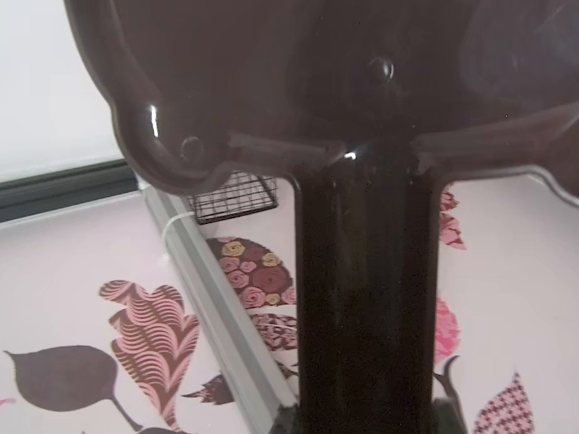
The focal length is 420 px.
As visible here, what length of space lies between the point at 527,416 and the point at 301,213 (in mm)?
315

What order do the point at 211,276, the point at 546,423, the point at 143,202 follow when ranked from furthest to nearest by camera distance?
the point at 143,202
the point at 211,276
the point at 546,423

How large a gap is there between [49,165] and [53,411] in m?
0.291

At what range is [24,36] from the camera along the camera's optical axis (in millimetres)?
464

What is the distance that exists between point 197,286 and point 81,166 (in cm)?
25.3

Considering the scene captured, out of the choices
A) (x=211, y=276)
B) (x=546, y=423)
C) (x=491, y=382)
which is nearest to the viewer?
(x=546, y=423)

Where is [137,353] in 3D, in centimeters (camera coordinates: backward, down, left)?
(-36.1, 9.9, 11.4)

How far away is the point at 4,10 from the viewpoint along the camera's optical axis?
1.475 ft

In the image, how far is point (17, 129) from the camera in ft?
1.645

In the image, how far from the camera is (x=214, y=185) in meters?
0.104

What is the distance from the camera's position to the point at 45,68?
1.587ft

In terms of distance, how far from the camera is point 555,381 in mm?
321

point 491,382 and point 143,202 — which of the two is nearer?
point 491,382

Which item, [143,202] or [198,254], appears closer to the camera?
[198,254]

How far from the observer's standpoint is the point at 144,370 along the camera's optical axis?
1.144 ft

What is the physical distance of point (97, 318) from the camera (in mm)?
390

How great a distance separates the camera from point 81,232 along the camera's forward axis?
47.7cm

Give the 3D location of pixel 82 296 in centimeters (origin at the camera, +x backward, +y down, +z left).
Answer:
(-40.8, 6.4, 17.6)

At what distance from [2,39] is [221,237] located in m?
0.279

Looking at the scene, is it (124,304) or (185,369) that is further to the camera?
(124,304)

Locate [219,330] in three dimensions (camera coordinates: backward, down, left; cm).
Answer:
(-34.9, 8.2, 5.1)

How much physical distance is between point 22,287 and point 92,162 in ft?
0.574

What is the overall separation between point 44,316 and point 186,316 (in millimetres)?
112
